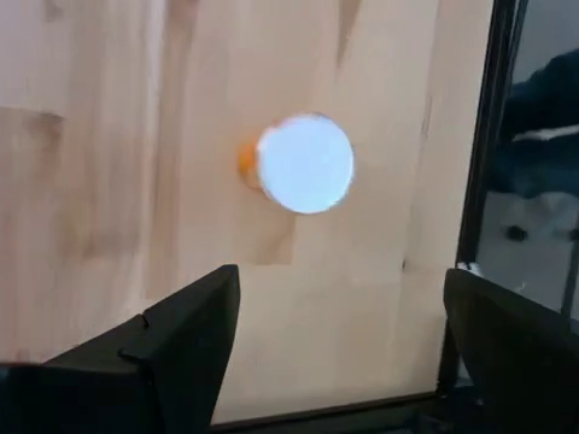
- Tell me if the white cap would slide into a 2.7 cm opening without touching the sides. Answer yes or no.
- No.
